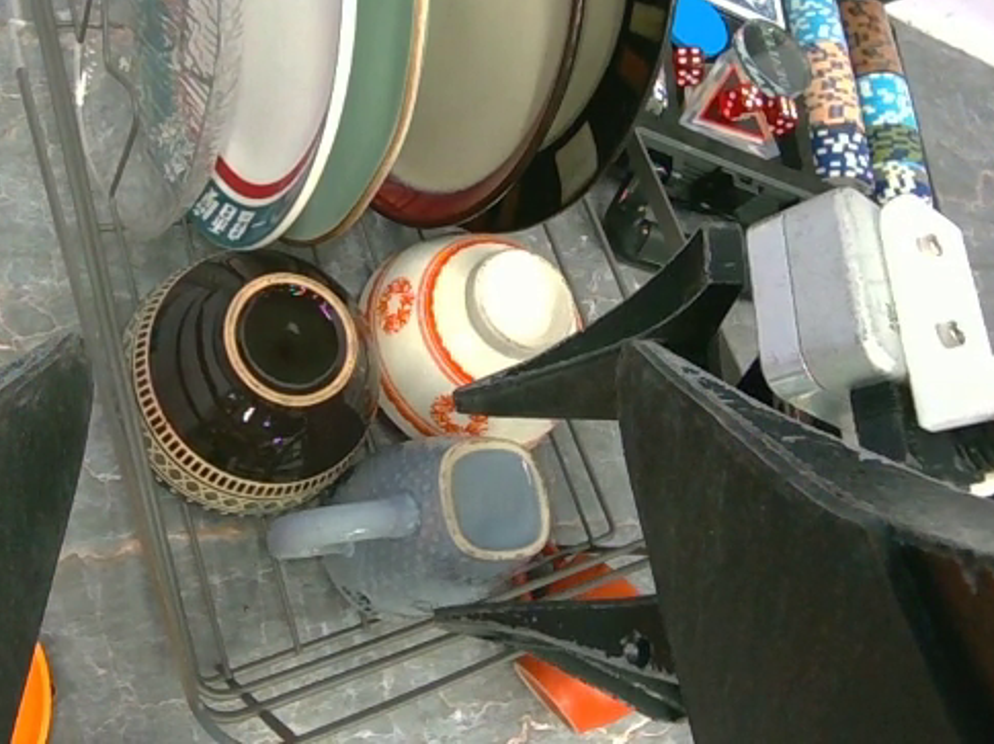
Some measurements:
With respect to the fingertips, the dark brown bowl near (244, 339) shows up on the left side of the frame.
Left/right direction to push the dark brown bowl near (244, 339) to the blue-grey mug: right.
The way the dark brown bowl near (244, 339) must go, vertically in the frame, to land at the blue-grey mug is down.
